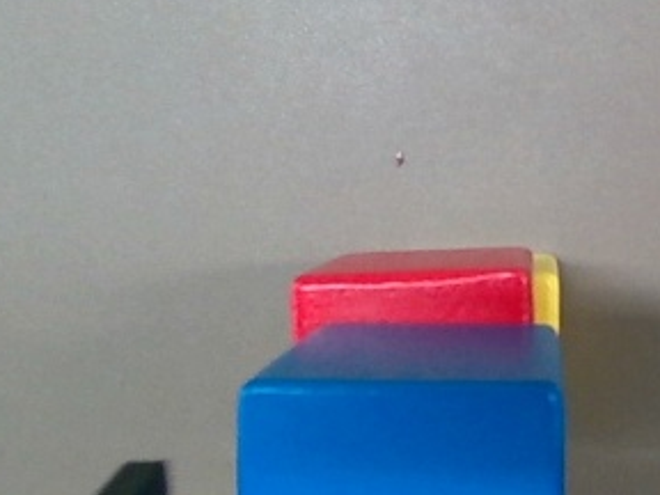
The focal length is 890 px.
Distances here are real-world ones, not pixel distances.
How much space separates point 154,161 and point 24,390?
87 mm

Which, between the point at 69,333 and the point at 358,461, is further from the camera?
the point at 69,333

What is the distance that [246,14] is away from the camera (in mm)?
285

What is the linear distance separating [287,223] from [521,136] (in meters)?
0.08

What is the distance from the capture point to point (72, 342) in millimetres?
309

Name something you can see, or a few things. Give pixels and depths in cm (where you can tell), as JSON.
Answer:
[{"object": "red block", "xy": [409, 296], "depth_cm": 19.0}, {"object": "yellow cube", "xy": [548, 292]}]

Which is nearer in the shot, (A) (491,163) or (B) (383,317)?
(B) (383,317)

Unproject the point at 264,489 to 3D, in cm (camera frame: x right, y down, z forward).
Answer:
(-1.0, 3.7, 14.6)

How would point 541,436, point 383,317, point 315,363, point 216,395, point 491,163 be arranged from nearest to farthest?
1. point 541,436
2. point 315,363
3. point 383,317
4. point 491,163
5. point 216,395

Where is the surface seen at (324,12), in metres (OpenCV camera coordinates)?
(-0.002, -0.074, 0.279)

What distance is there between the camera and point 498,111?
26.9 cm

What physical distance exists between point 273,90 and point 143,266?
71mm

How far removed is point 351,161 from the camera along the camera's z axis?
281mm

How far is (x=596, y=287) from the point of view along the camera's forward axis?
0.874ft

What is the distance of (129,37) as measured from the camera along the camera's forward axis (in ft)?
0.97

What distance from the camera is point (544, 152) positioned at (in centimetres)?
26.7

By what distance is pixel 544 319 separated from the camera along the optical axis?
212 mm

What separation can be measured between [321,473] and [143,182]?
0.17 metres
